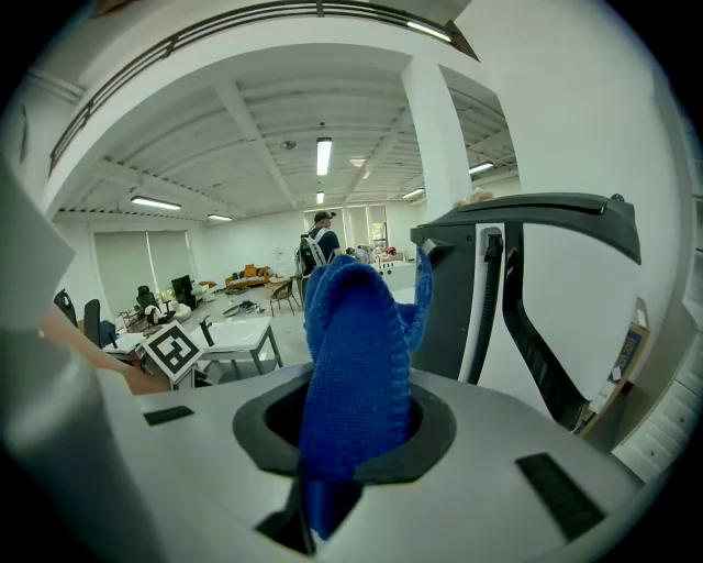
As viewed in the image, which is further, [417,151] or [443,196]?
[417,151]

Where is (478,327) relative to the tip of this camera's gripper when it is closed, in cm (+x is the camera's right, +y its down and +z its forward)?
(33.1, 6.8, 24.1)

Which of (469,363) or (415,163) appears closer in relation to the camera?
(469,363)

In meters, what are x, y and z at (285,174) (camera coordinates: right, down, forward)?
(-1.318, -2.154, 2.963)

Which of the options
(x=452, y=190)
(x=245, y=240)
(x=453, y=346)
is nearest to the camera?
(x=453, y=346)

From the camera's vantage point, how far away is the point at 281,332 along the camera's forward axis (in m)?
2.42

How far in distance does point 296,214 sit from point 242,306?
287.5cm

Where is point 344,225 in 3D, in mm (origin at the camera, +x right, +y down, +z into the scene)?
(-141, -1549, 4716)

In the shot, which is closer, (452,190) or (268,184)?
(452,190)

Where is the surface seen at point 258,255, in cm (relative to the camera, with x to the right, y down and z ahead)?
(-269.7, -69.7, 457.5)

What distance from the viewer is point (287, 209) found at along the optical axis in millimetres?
4467

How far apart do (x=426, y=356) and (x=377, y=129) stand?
2.78 m

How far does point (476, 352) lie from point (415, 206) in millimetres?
5263

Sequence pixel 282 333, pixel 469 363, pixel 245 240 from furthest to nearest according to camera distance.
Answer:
1. pixel 245 240
2. pixel 282 333
3. pixel 469 363

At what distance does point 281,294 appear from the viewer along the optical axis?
302.5 centimetres

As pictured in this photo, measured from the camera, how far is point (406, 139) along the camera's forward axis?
7.091 feet

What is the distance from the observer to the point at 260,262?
4.62 metres

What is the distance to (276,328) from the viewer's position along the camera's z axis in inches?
101.36

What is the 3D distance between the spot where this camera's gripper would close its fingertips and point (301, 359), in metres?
2.00

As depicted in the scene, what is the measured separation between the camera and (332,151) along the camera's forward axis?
7.948 ft

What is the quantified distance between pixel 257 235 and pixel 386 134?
4.18 meters

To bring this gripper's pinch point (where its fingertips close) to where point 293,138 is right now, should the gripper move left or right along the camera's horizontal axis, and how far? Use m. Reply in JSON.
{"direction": "left", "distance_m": 0.770}

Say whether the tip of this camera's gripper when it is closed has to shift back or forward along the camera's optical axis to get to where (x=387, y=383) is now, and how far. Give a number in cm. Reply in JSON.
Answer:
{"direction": "back", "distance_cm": 4.8}

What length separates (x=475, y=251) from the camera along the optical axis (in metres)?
0.34

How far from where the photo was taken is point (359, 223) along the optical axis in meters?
4.75

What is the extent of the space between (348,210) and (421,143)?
3926 millimetres

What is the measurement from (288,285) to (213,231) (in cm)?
363.9
